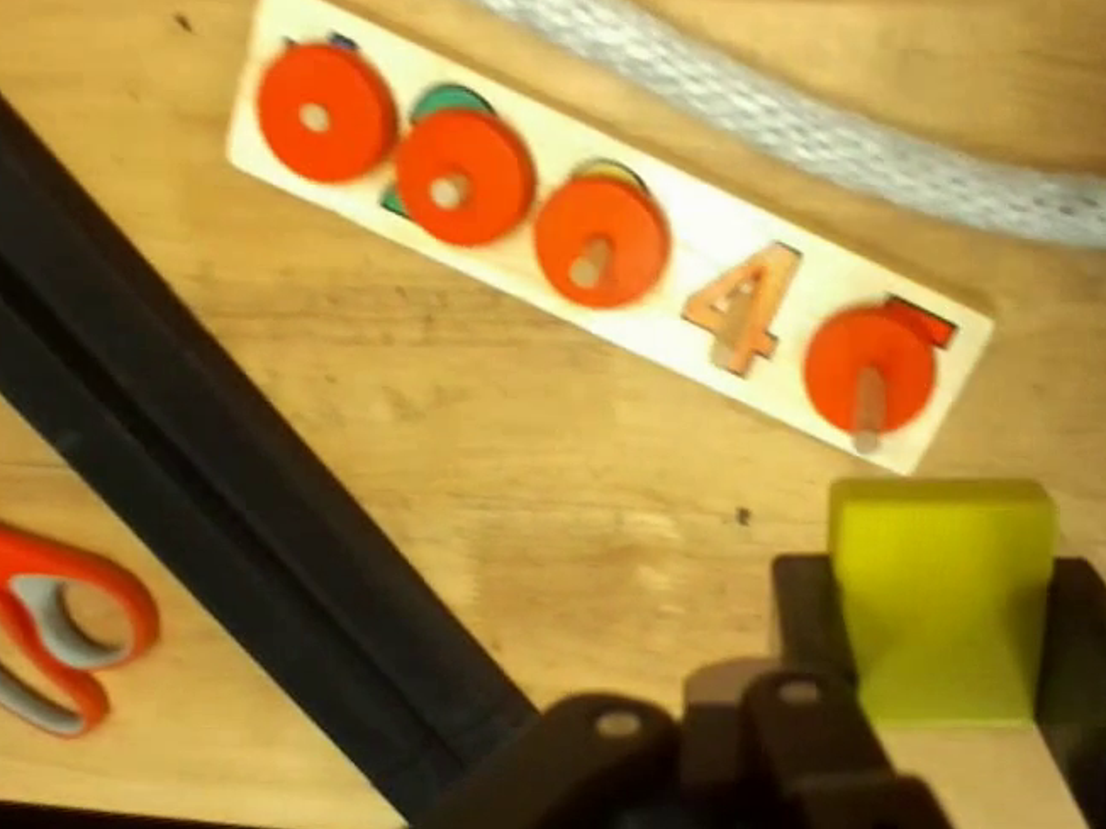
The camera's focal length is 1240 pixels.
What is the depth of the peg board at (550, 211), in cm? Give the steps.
Physical size: about 21.7 cm
Opposite edges: (243, 66), (956, 404)
Size in the image = sqrt((956 - 243)^2 + (404 - 66)^2) = 789 px
Distance = focal length * physical size / size in the image = 1240 * 21.7 / 789 = 34.1 cm
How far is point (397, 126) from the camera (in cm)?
33.9
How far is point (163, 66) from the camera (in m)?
0.353
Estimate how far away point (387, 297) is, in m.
0.376
